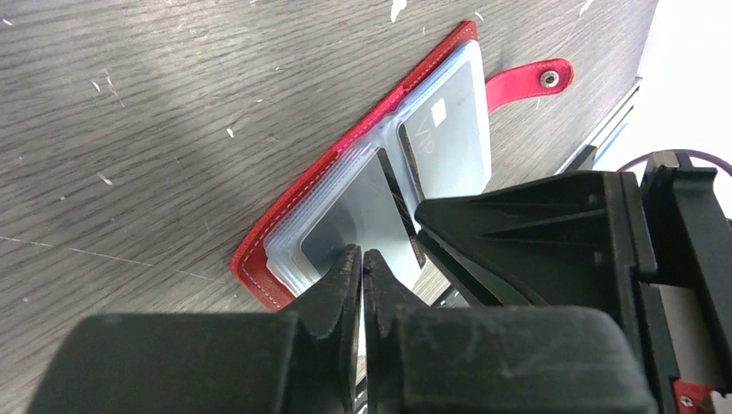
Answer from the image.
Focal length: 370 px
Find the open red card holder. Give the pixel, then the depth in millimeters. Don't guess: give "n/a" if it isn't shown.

(x=346, y=211), 142 mm

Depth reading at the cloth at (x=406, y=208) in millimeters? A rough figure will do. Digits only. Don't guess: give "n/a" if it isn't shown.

n/a

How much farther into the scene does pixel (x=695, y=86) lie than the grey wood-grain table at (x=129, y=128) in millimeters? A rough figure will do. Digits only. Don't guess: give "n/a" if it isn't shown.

428

